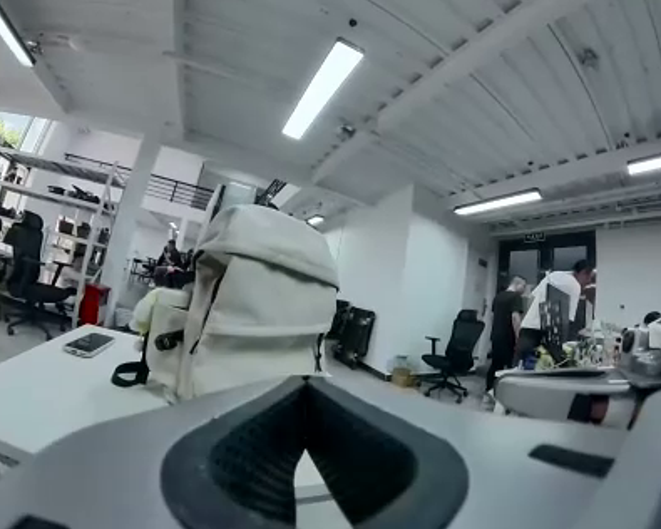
Q1. Work out whether the surface at x=325, y=91 or the surface at x=464, y=377 is the more distant one.
A1. The surface at x=464, y=377

Q2. Work out whether the surface at x=186, y=173 or the surface at x=92, y=268 is the more distant one.
A2. The surface at x=186, y=173

Q3. Work out whether the surface at x=450, y=168 or the surface at x=368, y=46 is the more distant one.
A3. The surface at x=450, y=168

Q4. What's the as-the-crow-flies distance from the surface at x=368, y=46 to the surface at x=119, y=255, in metres? A rough figure will do.
A4. About 3.5 meters

Q5. Measure how far the surface at x=186, y=173 and the surface at x=464, y=377 are from each other. Answer in metres. A rough figure will do.
A5. About 6.0 meters

